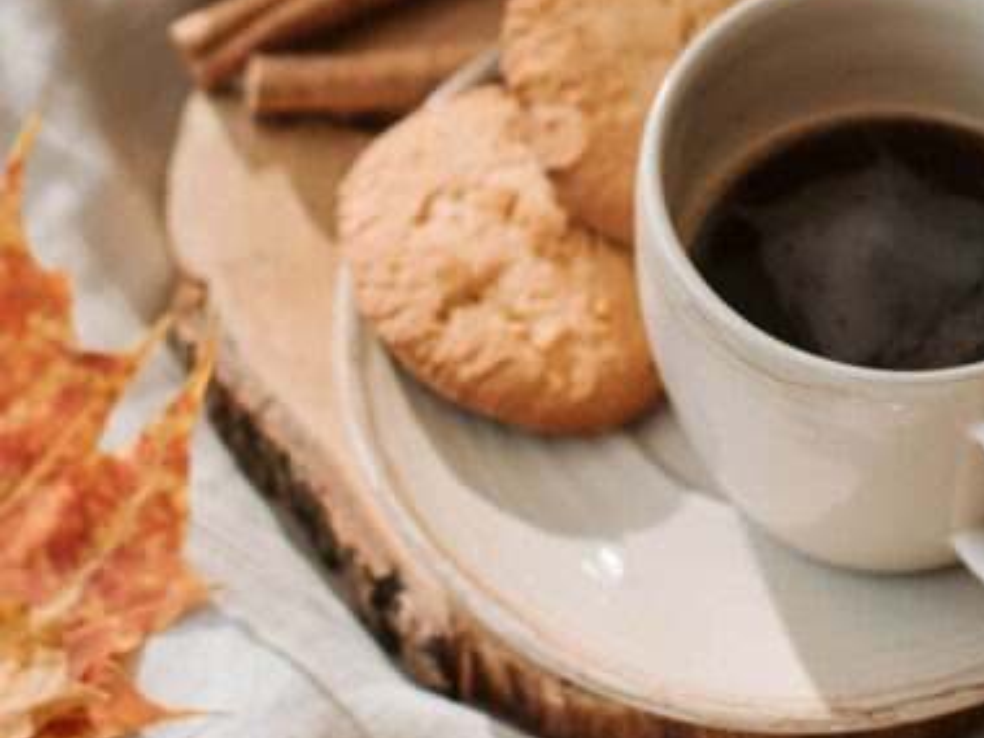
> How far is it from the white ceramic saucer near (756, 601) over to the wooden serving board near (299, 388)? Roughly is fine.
10 centimetres
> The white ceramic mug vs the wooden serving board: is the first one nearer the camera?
yes
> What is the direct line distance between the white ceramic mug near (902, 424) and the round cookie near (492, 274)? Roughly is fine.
10 centimetres
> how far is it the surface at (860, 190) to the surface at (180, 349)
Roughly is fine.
14 centimetres
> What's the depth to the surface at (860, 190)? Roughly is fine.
50 centimetres
